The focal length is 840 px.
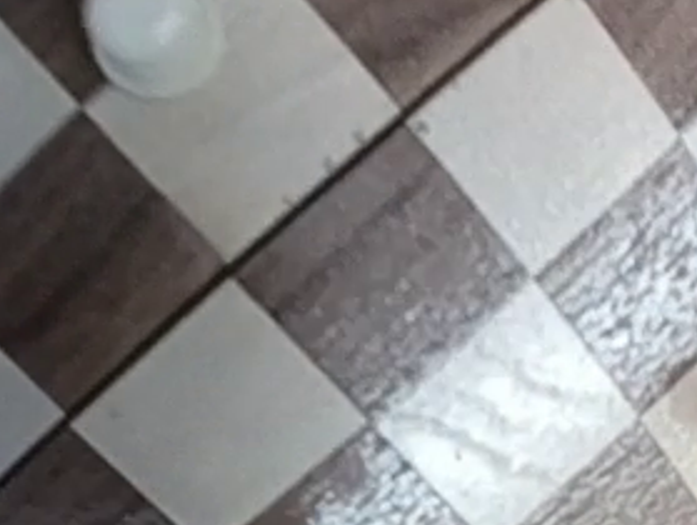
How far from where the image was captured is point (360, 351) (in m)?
0.12

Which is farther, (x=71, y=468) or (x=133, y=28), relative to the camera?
(x=71, y=468)

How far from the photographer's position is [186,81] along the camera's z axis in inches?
4.03

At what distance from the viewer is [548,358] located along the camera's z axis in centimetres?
11.9

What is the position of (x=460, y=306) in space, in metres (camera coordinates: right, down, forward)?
(0.016, 0.006, 0.116)

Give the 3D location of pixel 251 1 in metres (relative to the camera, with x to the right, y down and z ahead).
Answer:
(-0.012, -0.034, 0.105)

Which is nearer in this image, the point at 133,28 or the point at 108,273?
the point at 133,28

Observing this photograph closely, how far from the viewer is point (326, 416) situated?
115 millimetres

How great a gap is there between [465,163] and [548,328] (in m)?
0.03

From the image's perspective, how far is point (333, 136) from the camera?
0.11 metres

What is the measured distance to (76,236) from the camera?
106mm

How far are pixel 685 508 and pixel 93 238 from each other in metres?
0.10

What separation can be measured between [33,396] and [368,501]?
50 mm

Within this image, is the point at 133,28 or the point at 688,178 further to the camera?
the point at 688,178

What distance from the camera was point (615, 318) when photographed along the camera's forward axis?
0.12 m

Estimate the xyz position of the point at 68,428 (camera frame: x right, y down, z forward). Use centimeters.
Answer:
(-3.9, 2.3, 11.0)

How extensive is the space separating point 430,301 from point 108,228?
44 mm

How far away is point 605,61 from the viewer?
11.3 cm

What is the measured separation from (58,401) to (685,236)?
3.68 inches

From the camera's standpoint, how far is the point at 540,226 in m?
0.12

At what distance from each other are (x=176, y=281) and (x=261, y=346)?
0.047 feet
